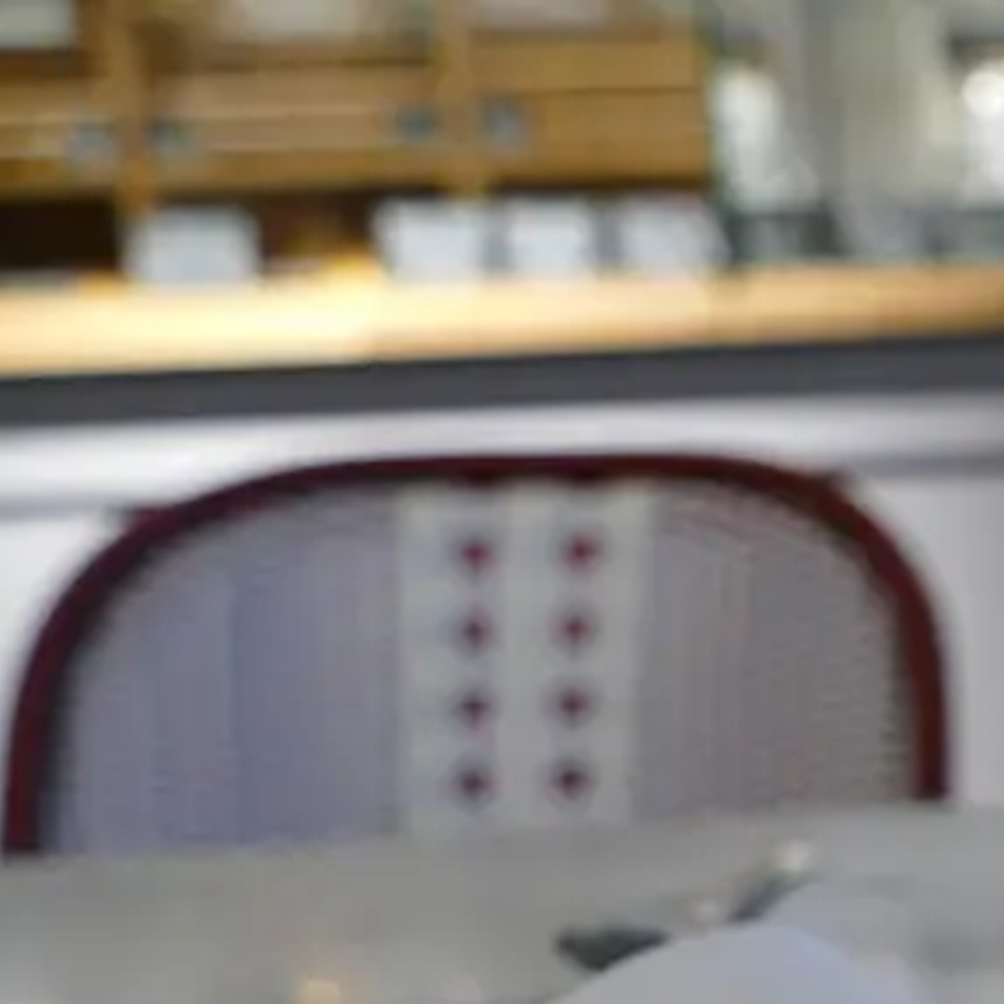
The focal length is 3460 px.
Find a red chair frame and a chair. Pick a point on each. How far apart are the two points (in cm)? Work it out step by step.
Red chair frame: pixel (470, 474), depth ≈ 159.9 cm
Chair: pixel (477, 659), depth ≈ 157.5 cm
Gap in the image plane ≈ 8.7 cm
Depth gap = 159.9 - 157.5 = 2.4 cm
Straight-line distance = √(gap in the image plane² + depth gap²) = √(8.7² + 2.4²) = 9.0 cm
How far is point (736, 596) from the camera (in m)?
1.59
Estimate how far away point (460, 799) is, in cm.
157.4
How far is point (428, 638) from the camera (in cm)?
157.8
